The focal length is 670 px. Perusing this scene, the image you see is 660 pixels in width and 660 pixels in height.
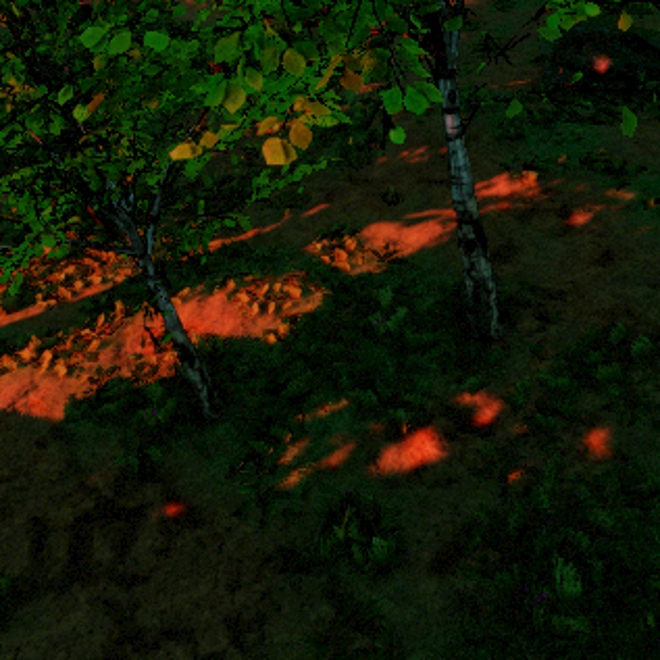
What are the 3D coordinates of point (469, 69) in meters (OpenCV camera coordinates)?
(3.38, -6.29, 15.22)

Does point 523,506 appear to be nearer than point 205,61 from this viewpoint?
Yes

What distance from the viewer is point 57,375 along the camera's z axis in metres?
9.26

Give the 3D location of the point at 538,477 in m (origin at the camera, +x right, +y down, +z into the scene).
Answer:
(1.87, 1.27, 6.32)

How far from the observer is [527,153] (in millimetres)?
10459

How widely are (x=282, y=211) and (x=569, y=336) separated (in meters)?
5.82

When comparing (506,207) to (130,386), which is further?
(506,207)

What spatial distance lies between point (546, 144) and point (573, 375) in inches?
198

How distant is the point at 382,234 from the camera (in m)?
10.1

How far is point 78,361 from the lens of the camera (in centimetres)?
947

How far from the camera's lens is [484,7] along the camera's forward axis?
1954 centimetres

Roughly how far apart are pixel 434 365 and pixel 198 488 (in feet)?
9.29

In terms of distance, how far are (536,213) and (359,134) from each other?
4800 mm

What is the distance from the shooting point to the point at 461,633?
551 centimetres

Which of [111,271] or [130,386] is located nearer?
[130,386]

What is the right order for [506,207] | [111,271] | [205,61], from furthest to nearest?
1. [205,61]
2. [111,271]
3. [506,207]

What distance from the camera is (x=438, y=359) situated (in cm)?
771

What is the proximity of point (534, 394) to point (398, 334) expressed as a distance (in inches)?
70.7

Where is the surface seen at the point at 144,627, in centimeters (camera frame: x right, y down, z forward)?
(-159, 249, 632)

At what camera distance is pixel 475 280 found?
7285 millimetres

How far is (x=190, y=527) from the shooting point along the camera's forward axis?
7002 mm

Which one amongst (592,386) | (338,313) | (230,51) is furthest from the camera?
(338,313)

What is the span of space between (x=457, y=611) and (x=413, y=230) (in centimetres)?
561
